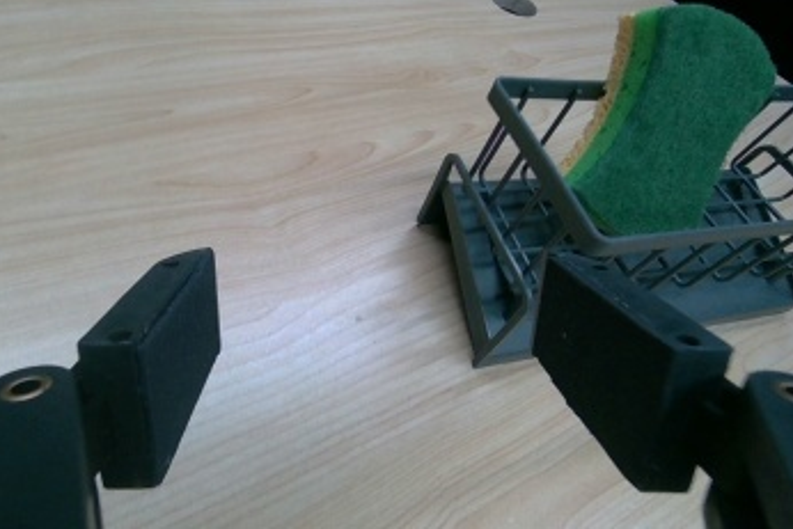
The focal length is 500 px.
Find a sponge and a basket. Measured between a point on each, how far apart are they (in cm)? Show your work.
Sponge: at (693, 69), depth ≈ 21.0 cm
Basket: at (729, 287), depth ≈ 29.2 cm
Gap in the image plane ≈ 12.8 cm
Depth gap = 29.2 - 21.0 = 8.2 cm
Distance = √(gap in the image plane² + depth gap²) = √(12.8² + 8.2²) = 15.2 cm
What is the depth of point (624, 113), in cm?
21.7
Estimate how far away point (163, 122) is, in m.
0.306
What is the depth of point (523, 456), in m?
0.229
